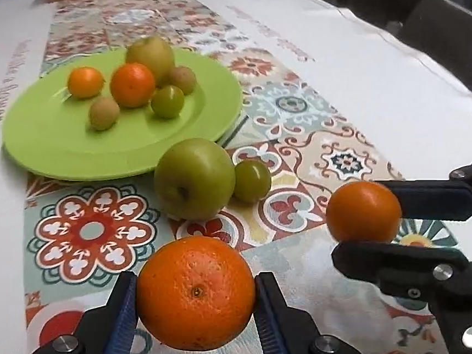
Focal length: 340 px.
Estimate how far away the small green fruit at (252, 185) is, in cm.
21.4
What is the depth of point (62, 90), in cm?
31.8
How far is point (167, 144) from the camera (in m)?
0.25
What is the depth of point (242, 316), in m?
0.10
